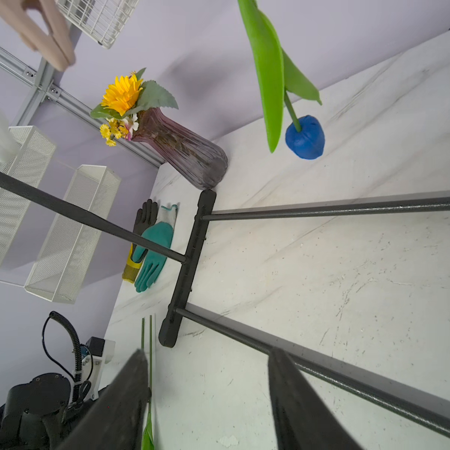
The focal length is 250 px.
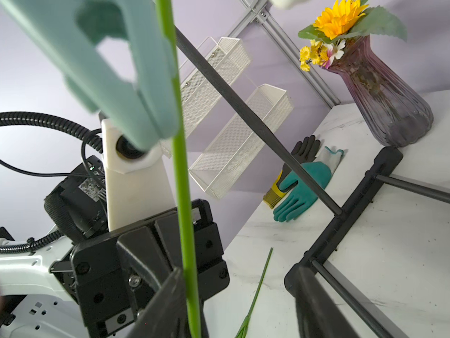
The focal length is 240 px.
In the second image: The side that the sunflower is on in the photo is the right.
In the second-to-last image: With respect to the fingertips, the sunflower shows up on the left side of the frame.
